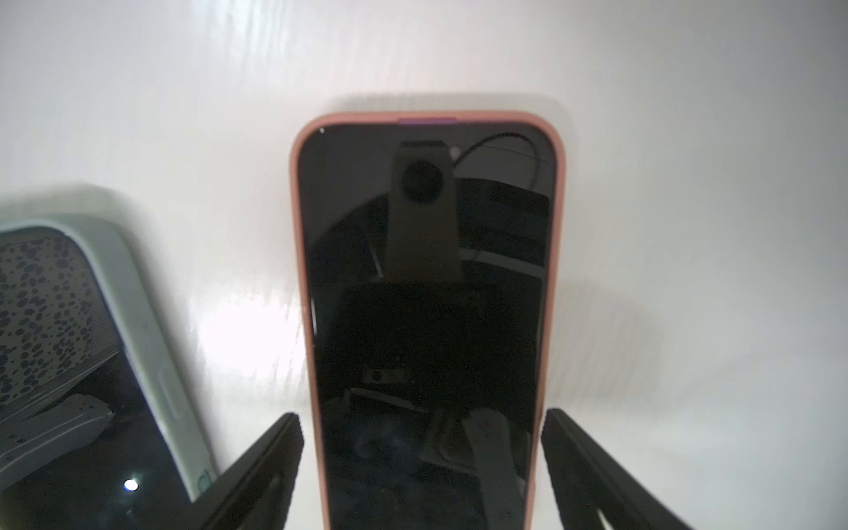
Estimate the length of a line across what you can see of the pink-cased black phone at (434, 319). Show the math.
Physical size ≈ 7.6 cm
Opposite edges: (304, 319), (550, 319)
Size in the image = 550 - 304 = 246 px
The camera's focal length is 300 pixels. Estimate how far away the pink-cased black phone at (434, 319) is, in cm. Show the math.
Distance from the camera = focal length * physical size / size in the image = 300 * 7.6 / 246 = 9.3 cm
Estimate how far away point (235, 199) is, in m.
0.092
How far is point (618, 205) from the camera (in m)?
0.097
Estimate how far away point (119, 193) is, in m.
0.090
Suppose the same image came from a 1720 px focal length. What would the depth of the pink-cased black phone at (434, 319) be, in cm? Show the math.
Distance from the camera = focal length * physical size / size in the image = 1720 * 7.6 / 246 = 53.1 cm
